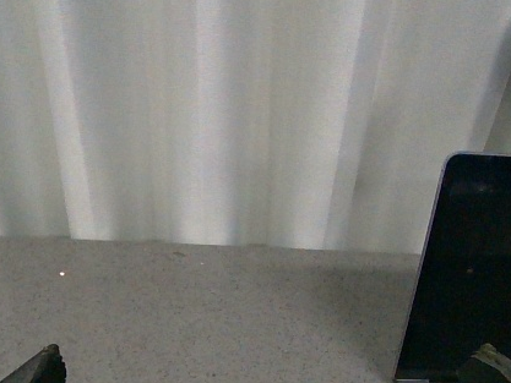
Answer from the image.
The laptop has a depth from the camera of 0.374 meters.
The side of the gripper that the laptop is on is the right.
